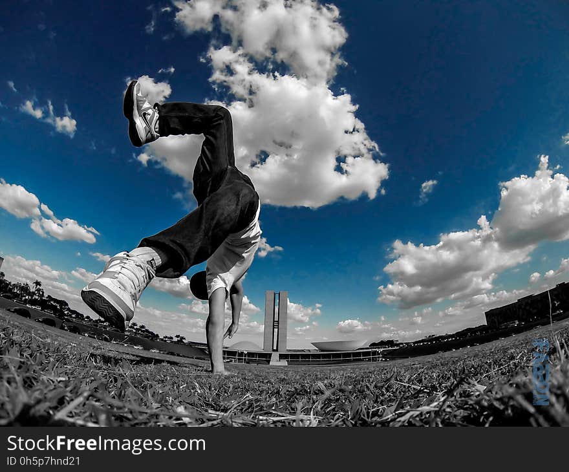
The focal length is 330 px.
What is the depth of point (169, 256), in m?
1.143
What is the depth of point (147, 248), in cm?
113.2
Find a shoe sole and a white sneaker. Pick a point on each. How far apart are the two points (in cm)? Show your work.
Shoe sole: pixel (132, 115), depth ≈ 156.6 cm
White sneaker: pixel (118, 289), depth ≈ 105.7 cm
Gap across the image ≈ 76.1 cm
Depth gap = 156.6 − 105.7 = 50.9 cm
Total distance = √(gap across the image² + depth gap²) = √(76.1² + 50.9²) = 91.6 cm
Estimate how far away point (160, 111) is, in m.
1.659
